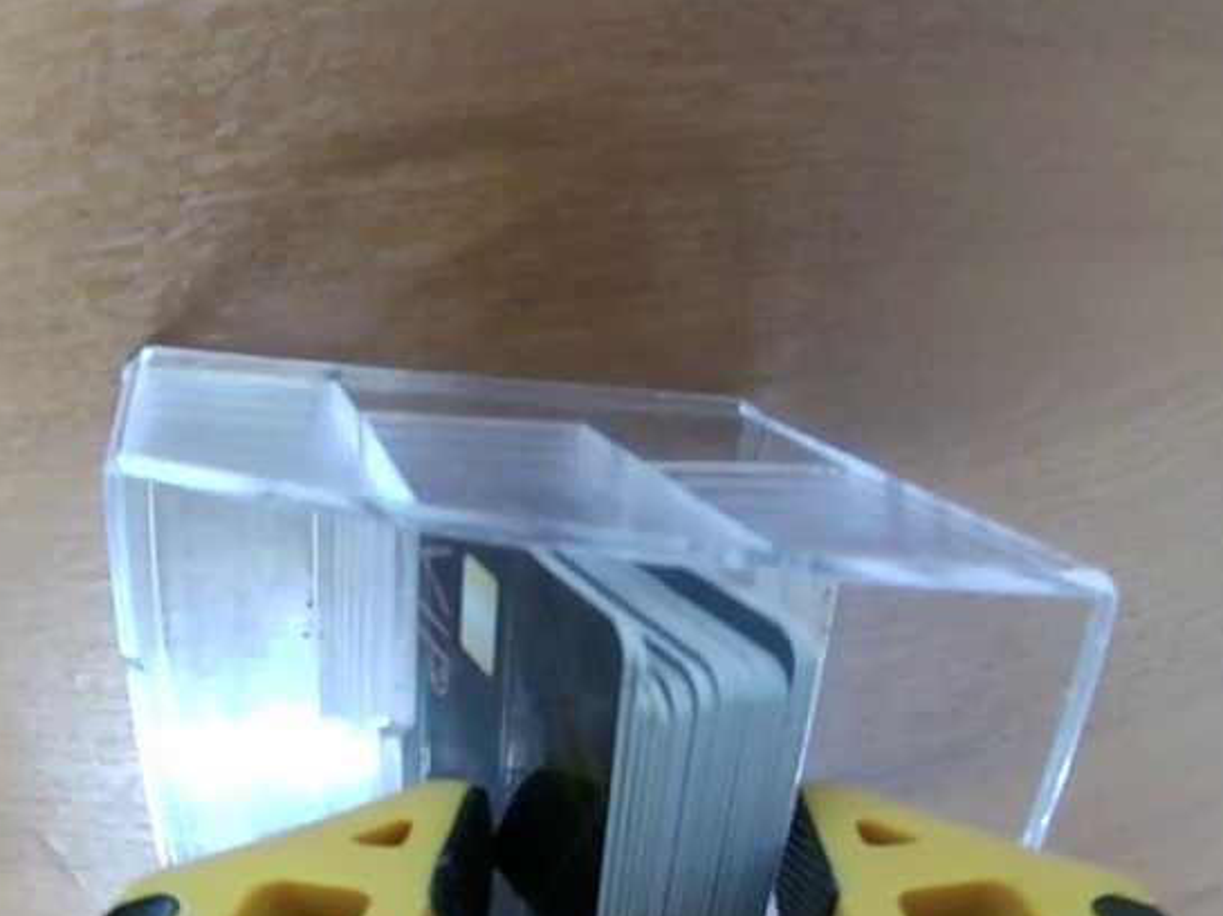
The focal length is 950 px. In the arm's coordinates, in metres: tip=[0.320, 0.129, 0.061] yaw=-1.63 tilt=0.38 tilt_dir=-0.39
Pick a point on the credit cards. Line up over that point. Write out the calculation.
Credit cards: at (685, 703)
Where the gripper would land: (683, 798)
Offset right in the picture ≈ -0.002 m
Offset up in the picture ≈ 0.020 m
Picture right, in the arm's axes = (cos(yaw), sin(yaw)) = (cos(-1.63), sin(-1.63)) = (-0.059, -0.998)
Picture up, in the arm's axes = (-sin(yaw), cos(yaw)) = (0.998, -0.059)
Move = offset right × picture right + offset up × picture up = -0.002 × (-0.059, -0.998) + 0.020 × (0.998, -0.059) = (0.020, 0.001) m
Target = tip + move = (0.320, 0.129) + (0.020, 0.001) = (0.340, 0.130) m
Distance to move = √(0.020² + 0.001²) = 0.02002 m
Lined up to begin with (within 0.02 m)? 0.02002 ≥ 0.02, so no
